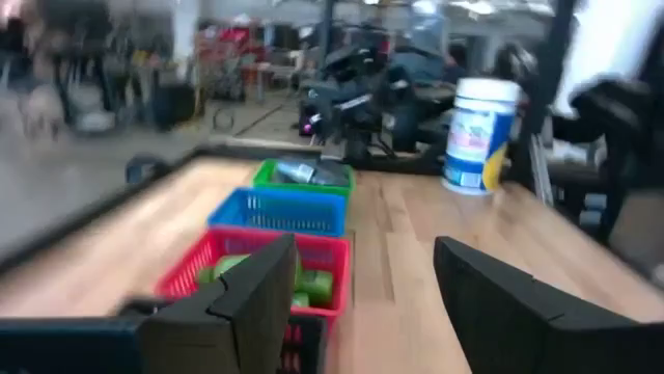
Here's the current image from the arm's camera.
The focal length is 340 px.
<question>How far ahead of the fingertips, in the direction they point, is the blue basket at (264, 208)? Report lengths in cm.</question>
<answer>33.1</answer>
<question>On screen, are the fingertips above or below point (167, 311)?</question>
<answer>above</answer>
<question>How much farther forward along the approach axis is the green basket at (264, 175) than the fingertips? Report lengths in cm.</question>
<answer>41.4</answer>
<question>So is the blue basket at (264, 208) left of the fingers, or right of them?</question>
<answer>left</answer>
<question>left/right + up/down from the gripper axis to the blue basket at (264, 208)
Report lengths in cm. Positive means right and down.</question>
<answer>(-10.9, 12.6)</answer>
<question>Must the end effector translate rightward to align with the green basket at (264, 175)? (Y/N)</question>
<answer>N</answer>
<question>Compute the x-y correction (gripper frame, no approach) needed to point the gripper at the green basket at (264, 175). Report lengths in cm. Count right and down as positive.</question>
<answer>(-12.4, 10.4)</answer>
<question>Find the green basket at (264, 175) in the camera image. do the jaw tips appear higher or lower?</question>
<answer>lower</answer>
